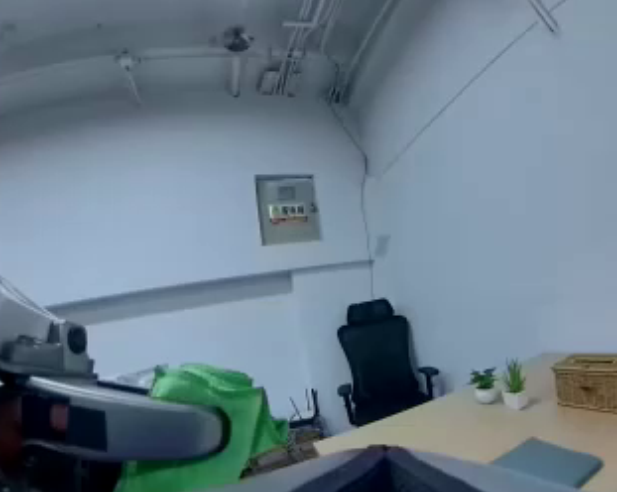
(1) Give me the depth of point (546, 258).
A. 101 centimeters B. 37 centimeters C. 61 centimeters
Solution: A.
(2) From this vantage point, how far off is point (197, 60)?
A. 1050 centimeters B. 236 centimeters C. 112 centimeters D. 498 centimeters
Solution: B.
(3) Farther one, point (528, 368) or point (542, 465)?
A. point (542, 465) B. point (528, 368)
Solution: B.
